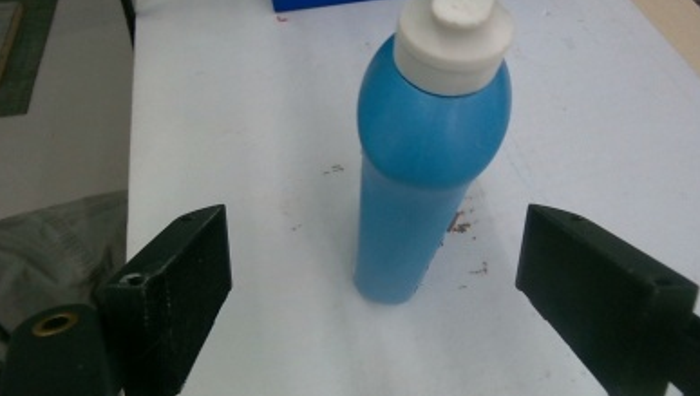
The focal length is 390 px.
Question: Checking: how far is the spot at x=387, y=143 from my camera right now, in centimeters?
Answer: Roughly 13.4 cm

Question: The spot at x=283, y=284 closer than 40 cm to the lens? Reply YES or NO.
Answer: YES

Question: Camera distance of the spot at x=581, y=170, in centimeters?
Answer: Roughly 31.0 cm

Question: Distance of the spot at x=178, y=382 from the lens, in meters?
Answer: Roughly 0.070 m

